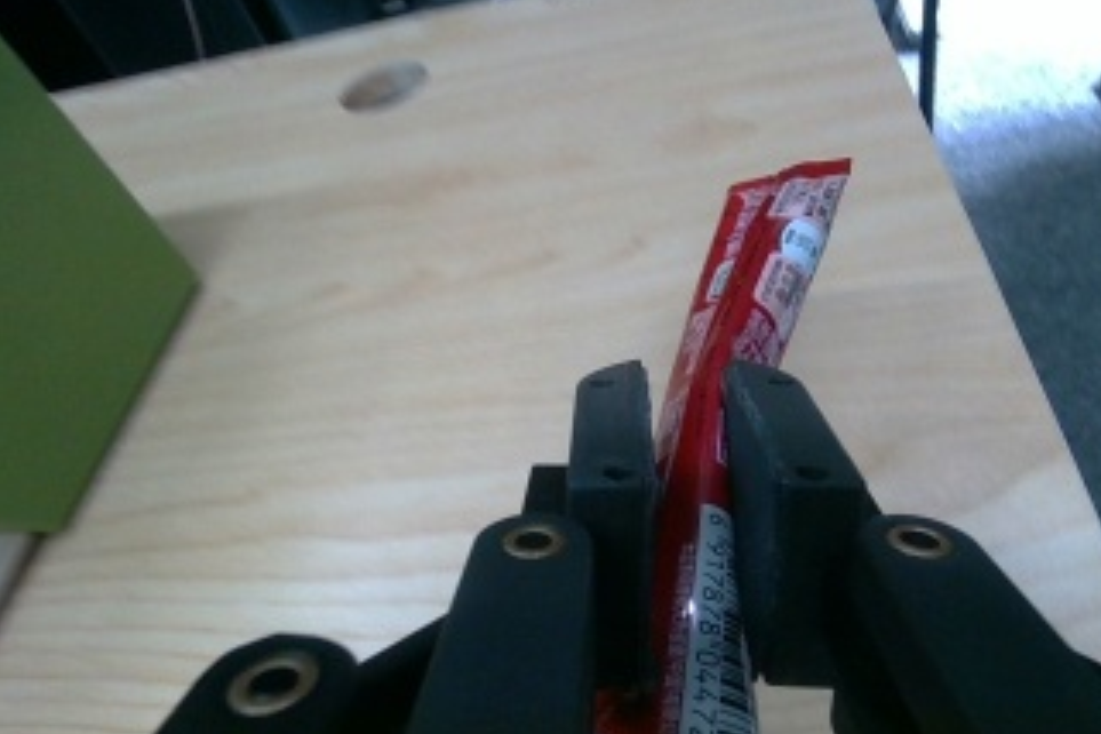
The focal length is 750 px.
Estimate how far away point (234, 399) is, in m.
0.260
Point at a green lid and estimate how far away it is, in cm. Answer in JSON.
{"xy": [1, 306], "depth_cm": 22.2}
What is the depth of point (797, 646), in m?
0.078
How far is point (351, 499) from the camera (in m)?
0.220
